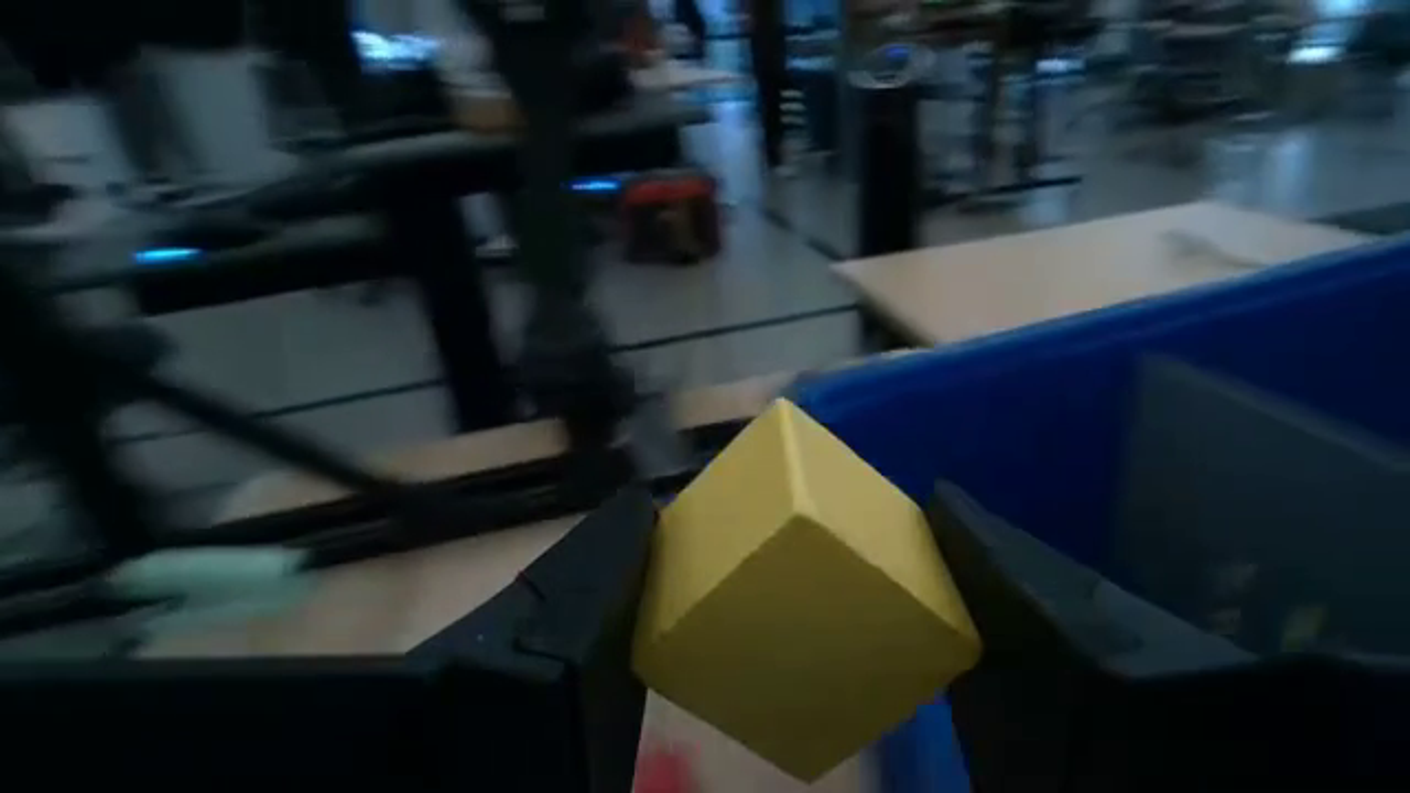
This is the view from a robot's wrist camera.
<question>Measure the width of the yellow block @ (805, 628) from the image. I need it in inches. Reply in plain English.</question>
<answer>Width-wise, the yellow block @ (805, 628) comes in at 1.6 in.</answer>
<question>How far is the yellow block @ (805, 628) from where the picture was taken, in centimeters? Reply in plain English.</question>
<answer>The yellow block @ (805, 628) lies at roughly 8.2 cm from the camera.</answer>
